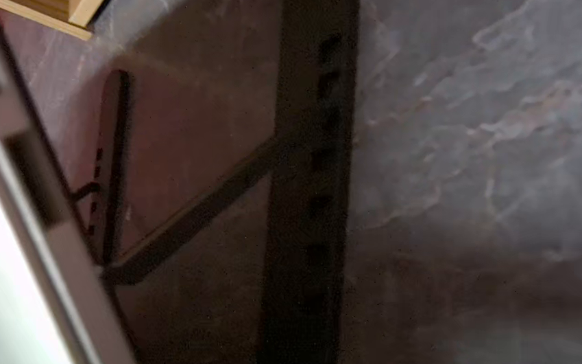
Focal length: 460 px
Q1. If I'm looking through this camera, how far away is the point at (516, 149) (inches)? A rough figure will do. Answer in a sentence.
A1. The depth of the point at (516, 149) is 5 inches.

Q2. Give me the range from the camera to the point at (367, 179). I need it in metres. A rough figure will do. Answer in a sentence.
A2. Looking through the camera, the point at (367, 179) is about 0.14 metres away.

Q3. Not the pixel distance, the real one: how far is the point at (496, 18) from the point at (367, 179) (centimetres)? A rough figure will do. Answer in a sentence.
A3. Going straight from the point at (496, 18) to the point at (367, 179) covers 5 centimetres.

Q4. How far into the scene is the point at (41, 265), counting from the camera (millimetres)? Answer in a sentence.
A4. The distance from the camera to the point at (41, 265) is 61 millimetres.

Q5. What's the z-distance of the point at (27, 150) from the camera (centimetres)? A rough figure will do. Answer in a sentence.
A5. Relative to the camera, the point at (27, 150) sits at a depth of 6 centimetres.

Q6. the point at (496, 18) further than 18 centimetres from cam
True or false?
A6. false

